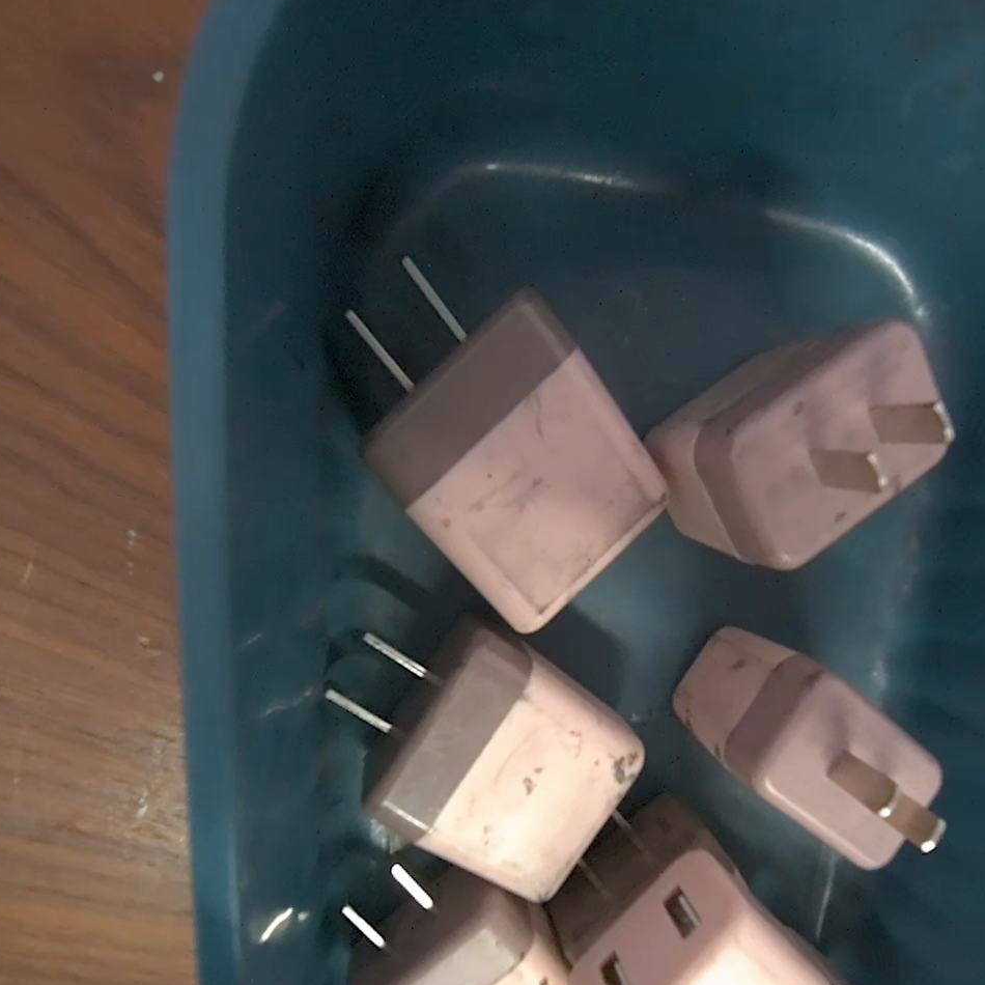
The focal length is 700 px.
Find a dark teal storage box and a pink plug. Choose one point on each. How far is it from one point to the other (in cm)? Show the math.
Dark teal storage box: at (760, 146), depth ≈ 13.4 cm
Pink plug: at (781, 721), depth ≈ 13.1 cm
Difference across the image ≈ 10.3 cm
Depth difference = 13.4 - 13.1 = 0.3 cm
Total distance = √(difference across the image² + depth difference²) = √(10.3² + 0.3²) = 10.3 cm
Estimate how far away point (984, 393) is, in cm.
15.9
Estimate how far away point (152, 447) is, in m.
0.132
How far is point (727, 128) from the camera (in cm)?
12.9
